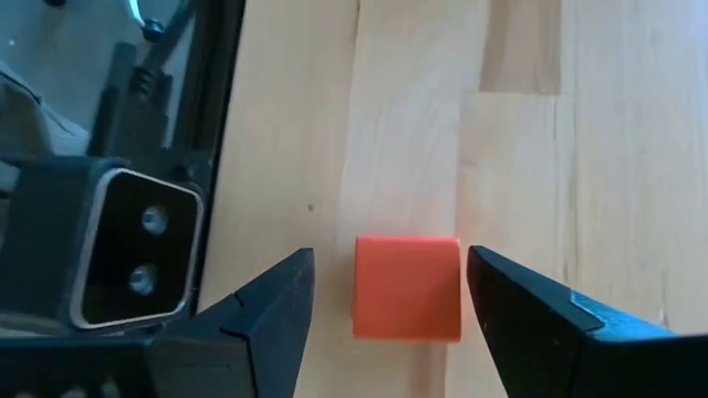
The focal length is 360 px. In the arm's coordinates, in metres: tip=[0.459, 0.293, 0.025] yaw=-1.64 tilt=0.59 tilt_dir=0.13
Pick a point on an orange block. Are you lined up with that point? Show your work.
Orange block: pixel (406, 283)
Spot straight below the gripper: (395, 260)
Error right in the image: about 0.003 m
Error up in the image: about -0.007 m
Image right, in the arm's axes = (cos(yaw), sin(yaw)) = (cos(-1.64), sin(-1.64)) = (-0.069, -0.998)
Image up, in the arm's axes = (-sin(yaw), cos(yaw)) = (0.998, -0.069)
Move = error right * image right + error up * image up = 0.003 * (-0.069, -0.998) + (-0.007) * (0.998, -0.069) = (-0.007, -0.003) m
Goal = tip + move = (0.459, 0.293) + (-0.007, -0.003) = (0.452, 0.290) m
Length of the move = sqrt((-0.007)^2 + (-0.003)^2) = 0.008 m
Lined up (within 0.02 m)? 0.008 < 0.02, so yes
